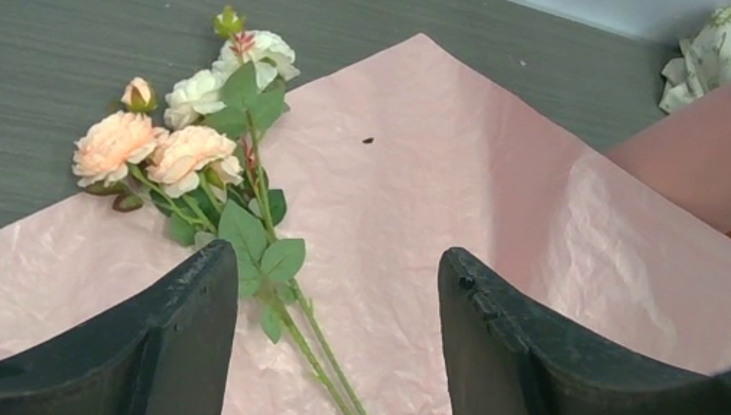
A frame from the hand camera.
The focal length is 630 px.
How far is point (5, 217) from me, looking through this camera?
46.0 cm

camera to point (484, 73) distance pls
75.2 cm

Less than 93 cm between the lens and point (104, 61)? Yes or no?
Yes

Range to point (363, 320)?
54.3 cm

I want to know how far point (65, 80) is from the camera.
52.7 cm

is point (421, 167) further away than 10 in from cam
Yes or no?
Yes

